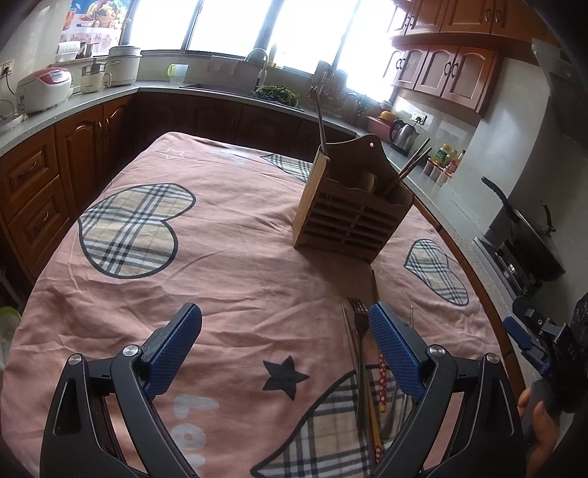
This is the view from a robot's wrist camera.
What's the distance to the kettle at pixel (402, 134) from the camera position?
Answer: about 126.9 centimeters
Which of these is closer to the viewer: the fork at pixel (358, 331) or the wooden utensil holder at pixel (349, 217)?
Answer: the fork
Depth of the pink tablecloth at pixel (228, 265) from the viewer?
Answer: about 26.4 centimeters
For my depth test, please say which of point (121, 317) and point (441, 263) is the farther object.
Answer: point (441, 263)
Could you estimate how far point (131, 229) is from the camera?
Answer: about 24.8 centimeters
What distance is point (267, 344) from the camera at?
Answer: about 20.4 centimeters
